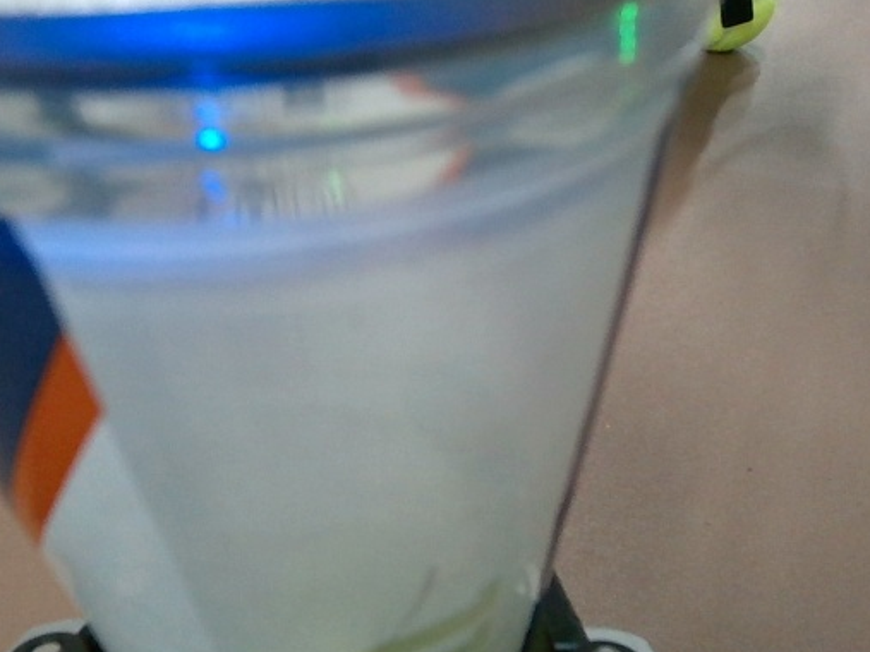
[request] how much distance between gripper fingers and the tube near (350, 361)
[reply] 6.7 centimeters
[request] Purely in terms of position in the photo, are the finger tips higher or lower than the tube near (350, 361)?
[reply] lower
